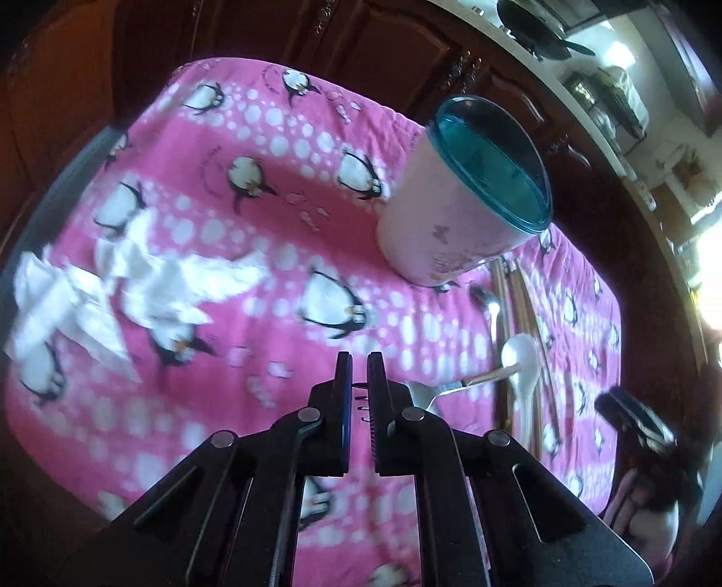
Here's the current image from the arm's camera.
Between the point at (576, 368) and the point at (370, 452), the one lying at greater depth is the point at (576, 368).
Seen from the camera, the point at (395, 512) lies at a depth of 14.9 cm.
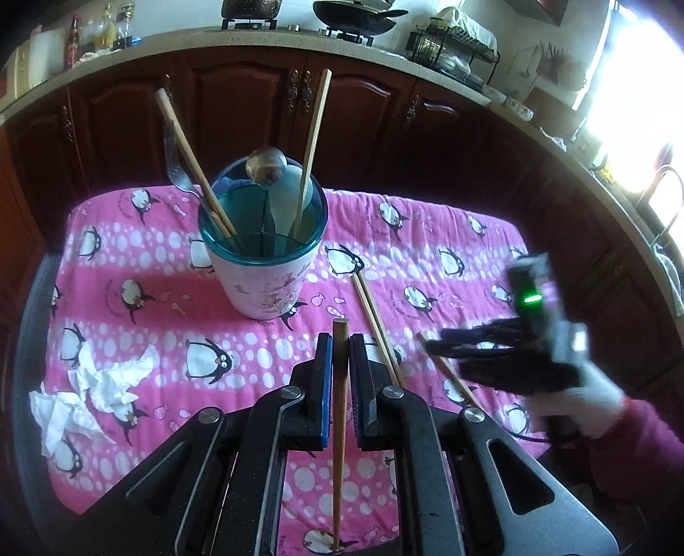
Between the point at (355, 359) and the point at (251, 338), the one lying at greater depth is the point at (251, 338).
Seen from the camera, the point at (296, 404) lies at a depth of 7.3 cm.
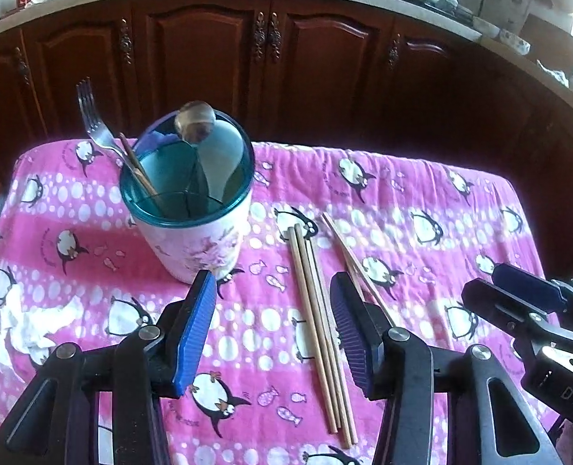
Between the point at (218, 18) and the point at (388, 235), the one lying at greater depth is the point at (218, 18).
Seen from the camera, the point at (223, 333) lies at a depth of 26.6 cm.
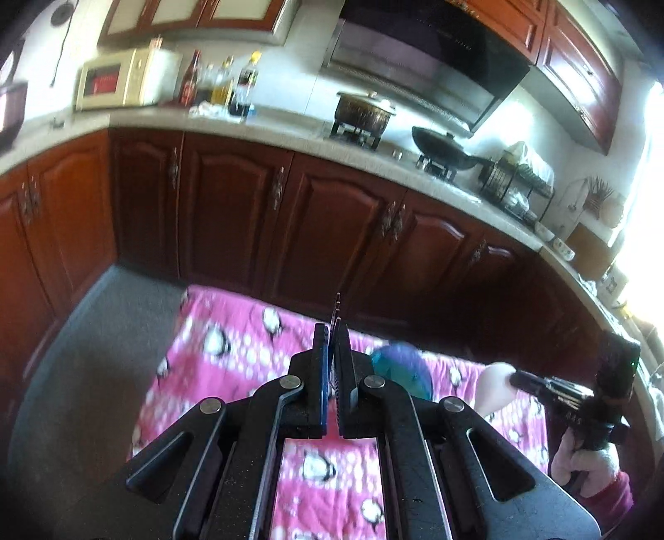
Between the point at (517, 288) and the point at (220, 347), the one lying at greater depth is the point at (517, 288).
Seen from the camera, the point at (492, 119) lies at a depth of 105.1 cm.
